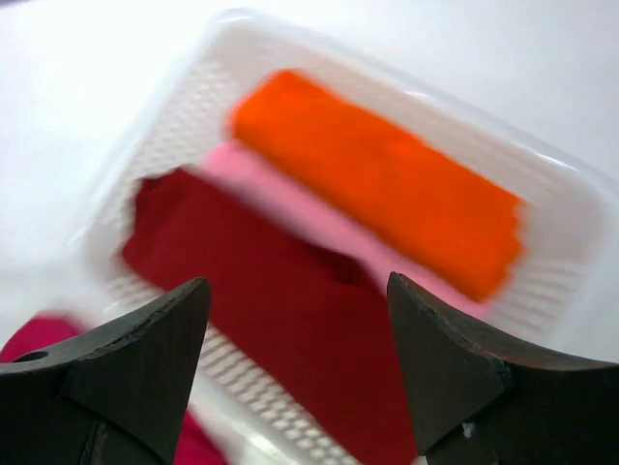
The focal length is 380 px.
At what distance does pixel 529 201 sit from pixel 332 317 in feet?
0.684

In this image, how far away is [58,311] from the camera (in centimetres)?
41.7

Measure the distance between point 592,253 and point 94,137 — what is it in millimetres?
522

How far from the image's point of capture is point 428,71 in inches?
14.63

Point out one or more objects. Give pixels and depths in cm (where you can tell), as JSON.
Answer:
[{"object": "pink strip", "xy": [290, 203]}, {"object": "maroon", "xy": [261, 291], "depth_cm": 27.8}]

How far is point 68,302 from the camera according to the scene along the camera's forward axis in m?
0.416

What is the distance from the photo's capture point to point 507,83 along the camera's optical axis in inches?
13.86

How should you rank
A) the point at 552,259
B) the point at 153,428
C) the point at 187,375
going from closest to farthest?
the point at 153,428
the point at 187,375
the point at 552,259

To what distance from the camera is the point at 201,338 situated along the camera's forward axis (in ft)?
0.459

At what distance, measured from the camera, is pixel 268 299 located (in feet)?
0.905

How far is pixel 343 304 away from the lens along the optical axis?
26.7 cm

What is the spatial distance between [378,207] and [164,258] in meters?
0.169

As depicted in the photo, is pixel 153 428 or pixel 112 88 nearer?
pixel 153 428

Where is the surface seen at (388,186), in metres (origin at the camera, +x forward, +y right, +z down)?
(0.276, 0.055, -0.035)

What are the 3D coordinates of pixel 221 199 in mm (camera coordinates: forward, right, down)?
(298, -70, -28)

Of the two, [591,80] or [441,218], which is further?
[591,80]

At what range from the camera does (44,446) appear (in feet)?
0.202

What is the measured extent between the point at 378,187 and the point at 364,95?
0.149m
